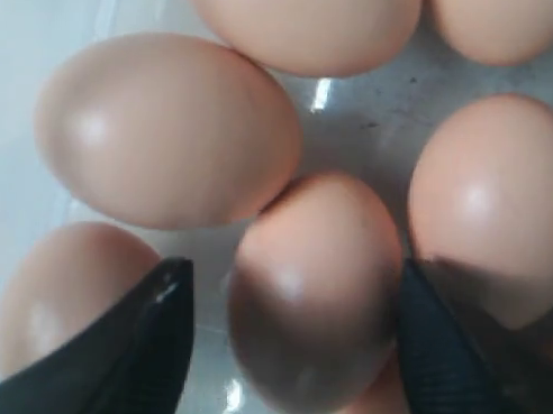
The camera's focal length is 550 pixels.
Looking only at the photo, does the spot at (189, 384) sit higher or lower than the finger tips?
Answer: Lower.
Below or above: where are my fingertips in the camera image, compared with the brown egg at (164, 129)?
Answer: Below.
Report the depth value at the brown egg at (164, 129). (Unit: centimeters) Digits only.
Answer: 10.4
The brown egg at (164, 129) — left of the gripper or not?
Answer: Yes.
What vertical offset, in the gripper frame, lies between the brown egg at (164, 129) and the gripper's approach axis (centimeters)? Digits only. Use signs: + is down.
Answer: -3.9
